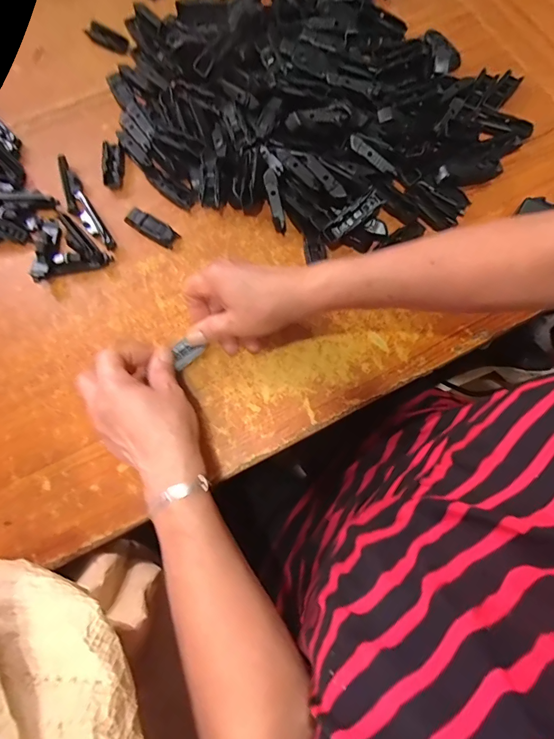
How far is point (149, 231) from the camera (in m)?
0.43
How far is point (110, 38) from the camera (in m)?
0.50
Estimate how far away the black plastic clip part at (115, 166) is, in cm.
45.8
